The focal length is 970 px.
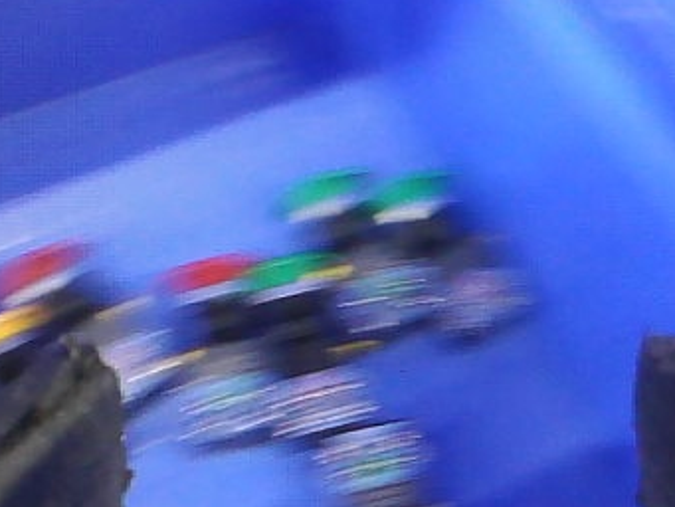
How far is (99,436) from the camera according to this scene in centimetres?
10.8

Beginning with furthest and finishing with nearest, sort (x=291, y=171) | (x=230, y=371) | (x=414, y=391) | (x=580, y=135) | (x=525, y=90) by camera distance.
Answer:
(x=291, y=171)
(x=414, y=391)
(x=230, y=371)
(x=525, y=90)
(x=580, y=135)

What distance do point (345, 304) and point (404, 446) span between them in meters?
0.065

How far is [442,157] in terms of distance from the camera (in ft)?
1.485

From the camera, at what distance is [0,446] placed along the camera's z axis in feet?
0.293

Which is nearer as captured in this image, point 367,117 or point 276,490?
point 276,490

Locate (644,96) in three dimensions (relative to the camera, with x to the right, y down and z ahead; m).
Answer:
(0.098, -0.050, 0.306)

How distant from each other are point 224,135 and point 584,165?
201mm

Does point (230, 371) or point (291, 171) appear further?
point (291, 171)

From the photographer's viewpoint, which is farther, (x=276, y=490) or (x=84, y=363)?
(x=276, y=490)

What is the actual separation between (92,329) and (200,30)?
0.534ft

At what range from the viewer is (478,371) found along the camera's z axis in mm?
430

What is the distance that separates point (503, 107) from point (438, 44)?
0.049m

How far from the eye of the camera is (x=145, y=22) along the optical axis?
17.91 inches

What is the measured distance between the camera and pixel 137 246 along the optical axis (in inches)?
17.64

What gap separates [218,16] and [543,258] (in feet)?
0.659

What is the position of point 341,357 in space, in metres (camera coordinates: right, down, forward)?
(0.002, 0.042, 0.400)

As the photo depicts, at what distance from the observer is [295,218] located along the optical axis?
457mm

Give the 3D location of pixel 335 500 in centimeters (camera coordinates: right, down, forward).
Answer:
(-0.1, 10.0, 40.5)

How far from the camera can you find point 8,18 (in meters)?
0.414

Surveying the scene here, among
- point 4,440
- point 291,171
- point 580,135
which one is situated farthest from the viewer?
point 291,171

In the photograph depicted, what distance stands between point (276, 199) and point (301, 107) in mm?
54

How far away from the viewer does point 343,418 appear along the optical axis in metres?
0.391
